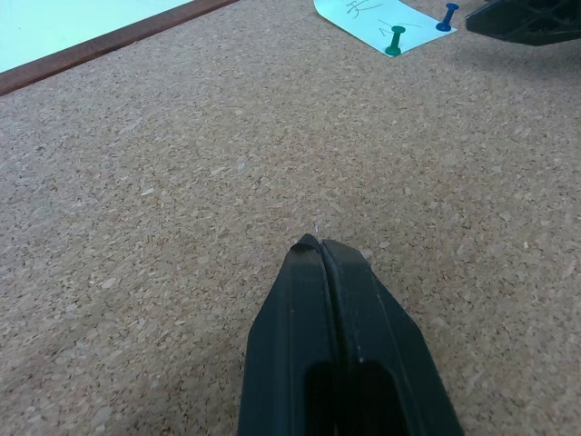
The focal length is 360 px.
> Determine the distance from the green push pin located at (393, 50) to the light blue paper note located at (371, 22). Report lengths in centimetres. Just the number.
3
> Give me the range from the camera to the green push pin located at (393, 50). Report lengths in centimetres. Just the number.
18
